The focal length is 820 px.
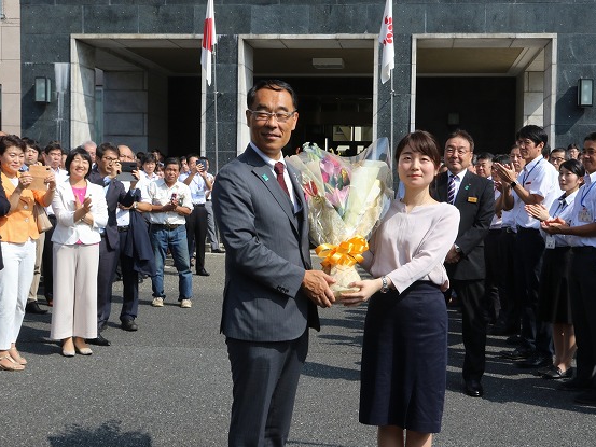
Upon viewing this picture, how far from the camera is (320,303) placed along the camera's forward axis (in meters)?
3.89

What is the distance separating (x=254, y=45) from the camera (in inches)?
721

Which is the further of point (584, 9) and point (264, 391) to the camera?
point (584, 9)

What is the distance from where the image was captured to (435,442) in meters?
5.58

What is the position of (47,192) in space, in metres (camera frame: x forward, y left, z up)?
(8.22, 2.48, 0.31)

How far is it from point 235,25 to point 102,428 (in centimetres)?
1302

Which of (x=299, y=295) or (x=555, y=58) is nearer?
(x=299, y=295)

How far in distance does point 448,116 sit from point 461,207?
17.7m

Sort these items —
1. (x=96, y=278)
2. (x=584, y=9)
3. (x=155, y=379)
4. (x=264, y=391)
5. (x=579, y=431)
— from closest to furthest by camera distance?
(x=264, y=391), (x=579, y=431), (x=155, y=379), (x=96, y=278), (x=584, y=9)

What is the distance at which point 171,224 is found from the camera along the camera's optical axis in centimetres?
1120

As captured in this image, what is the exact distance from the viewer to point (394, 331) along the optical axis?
14.6ft

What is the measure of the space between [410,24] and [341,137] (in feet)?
27.1

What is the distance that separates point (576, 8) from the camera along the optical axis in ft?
55.4

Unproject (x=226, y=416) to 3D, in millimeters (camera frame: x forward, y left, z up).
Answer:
(6120, 527, -1431)

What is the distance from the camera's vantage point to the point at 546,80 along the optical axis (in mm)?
17614

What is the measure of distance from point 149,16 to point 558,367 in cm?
1286

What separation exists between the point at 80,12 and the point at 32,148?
7.76 metres

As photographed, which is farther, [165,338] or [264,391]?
[165,338]

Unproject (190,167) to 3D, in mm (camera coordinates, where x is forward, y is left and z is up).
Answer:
(15211, 1986, 1033)

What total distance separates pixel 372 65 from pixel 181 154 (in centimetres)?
670

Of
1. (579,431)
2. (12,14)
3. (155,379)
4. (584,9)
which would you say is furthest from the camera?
(12,14)

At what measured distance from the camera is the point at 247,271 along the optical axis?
3813 mm

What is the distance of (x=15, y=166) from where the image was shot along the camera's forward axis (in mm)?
7862
